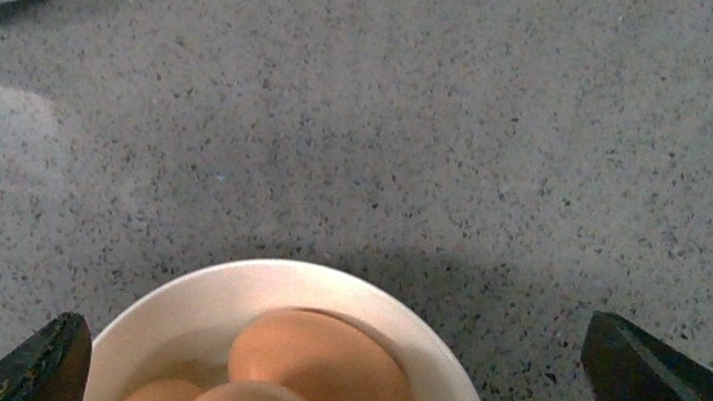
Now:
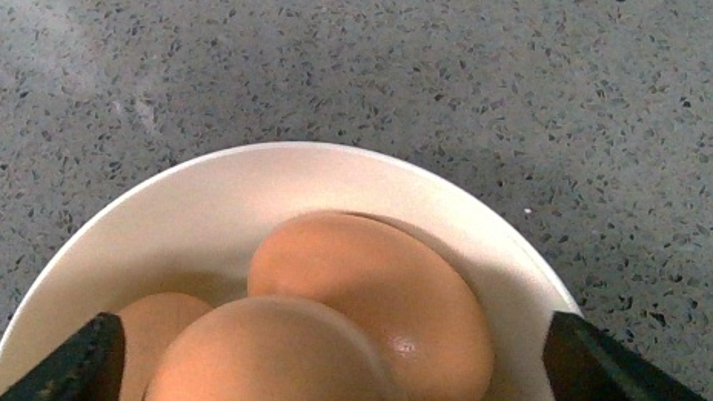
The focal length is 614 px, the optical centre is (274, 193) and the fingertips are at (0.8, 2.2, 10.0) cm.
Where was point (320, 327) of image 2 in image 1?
out of view
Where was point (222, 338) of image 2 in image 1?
out of view
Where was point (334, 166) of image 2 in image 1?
[294, 276]
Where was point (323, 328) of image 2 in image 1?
out of view
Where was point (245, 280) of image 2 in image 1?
[225, 365]
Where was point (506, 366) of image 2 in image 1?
out of view
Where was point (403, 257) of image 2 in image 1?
[347, 346]
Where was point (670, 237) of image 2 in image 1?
[558, 311]
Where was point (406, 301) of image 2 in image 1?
[348, 380]
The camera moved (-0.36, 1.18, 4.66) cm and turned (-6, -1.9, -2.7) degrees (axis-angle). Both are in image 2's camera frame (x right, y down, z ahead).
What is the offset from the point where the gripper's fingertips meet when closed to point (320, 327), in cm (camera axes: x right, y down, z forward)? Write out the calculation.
Same point in image 1: out of view, so can't triangulate
Estimated depth ≈ 8.6 cm
Right of the camera = (x - centre x) · depth / focal length = (320 - 274) · 8.6 / 614 = 0.6 cm
Down from the camera = (y - centre y) · depth / focal length = (327 - 193) · 8.6 / 614 = 1.9 cm
From the fingertips = (right, down, depth) - fingertips = (0.6, 1.9, 8.6) - (0.8, 2.2, 10.0) = (-0.2, -0.3, -1.4) cm
If I closed now, would that point be between the fingertips? maybe
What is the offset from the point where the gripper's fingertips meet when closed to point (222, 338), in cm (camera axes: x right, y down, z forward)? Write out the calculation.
Same point in image 1: out of view, so can't triangulate
Estimated depth ≈ 8.2 cm
Right of the camera = (x - centre x) · depth / focal length = (222 - 274) · 8.2 / 614 = -0.7 cm
Down from the camera = (y - centre y) · depth / focal length = (338 - 193) · 8.2 / 614 = 1.9 cm
From the fingertips = (right, down, depth) - fingertips = (-0.7, 1.9, 8.2) - (0.8, 2.2, 10.0) = (-1.5, -0.3, -1.8) cm
If I closed now, would that point be between the fingertips? maybe
